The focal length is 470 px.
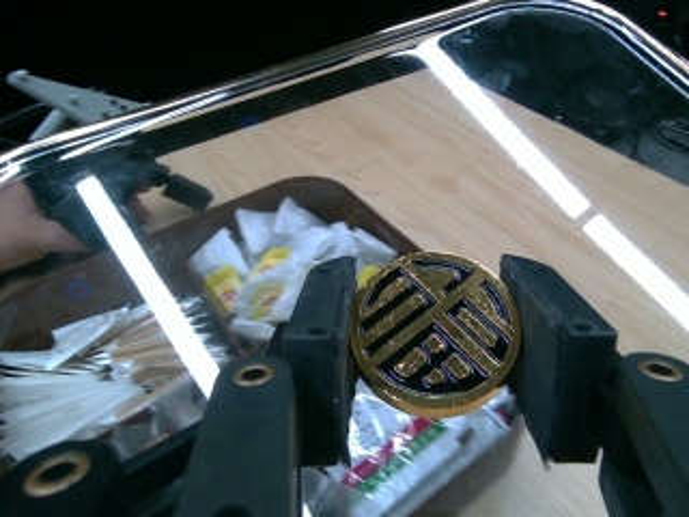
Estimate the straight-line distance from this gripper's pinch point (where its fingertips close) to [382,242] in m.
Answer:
0.224

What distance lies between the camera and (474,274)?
0.092 meters

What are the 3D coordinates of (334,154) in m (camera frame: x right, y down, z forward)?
(-0.009, -0.114, 0.516)

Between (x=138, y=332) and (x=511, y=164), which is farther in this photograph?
(x=511, y=164)

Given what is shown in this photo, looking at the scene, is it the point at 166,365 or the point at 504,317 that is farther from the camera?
the point at 166,365

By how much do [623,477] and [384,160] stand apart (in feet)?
1.496

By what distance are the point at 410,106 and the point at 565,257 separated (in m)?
0.300

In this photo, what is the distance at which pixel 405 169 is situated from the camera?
19.06 inches

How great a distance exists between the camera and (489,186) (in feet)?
1.474

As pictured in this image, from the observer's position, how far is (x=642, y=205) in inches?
16.12

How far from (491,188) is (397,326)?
0.392m

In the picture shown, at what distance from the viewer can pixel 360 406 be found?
0.239 meters

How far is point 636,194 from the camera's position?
16.54 inches

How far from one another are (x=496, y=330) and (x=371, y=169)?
1.373 feet

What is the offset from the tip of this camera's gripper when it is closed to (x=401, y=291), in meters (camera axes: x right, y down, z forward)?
(-0.008, 0.000, -0.019)

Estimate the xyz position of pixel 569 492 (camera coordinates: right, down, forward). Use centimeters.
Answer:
(12.4, 12.9, 24.6)

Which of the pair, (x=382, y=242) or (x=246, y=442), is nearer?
(x=246, y=442)

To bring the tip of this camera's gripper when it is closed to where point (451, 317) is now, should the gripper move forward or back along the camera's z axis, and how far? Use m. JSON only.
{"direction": "back", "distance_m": 0.023}

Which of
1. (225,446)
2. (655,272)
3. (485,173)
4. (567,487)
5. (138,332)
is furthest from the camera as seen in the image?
(485,173)

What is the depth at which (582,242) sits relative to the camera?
382 mm

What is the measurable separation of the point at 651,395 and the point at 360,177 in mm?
435

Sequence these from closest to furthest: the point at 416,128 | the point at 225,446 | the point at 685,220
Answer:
the point at 225,446
the point at 685,220
the point at 416,128

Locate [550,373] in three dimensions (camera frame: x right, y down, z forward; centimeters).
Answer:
(3.3, 1.8, 7.2)

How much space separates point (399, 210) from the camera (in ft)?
1.433

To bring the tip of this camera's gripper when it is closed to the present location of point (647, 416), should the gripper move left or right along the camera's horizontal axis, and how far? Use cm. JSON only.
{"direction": "right", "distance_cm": 1.9}

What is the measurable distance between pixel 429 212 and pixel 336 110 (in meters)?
0.228

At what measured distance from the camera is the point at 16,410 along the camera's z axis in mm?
263
